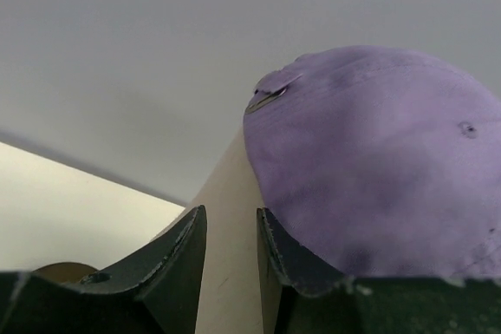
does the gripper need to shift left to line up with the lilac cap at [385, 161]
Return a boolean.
False
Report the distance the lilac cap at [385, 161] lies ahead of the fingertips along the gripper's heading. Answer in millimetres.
6
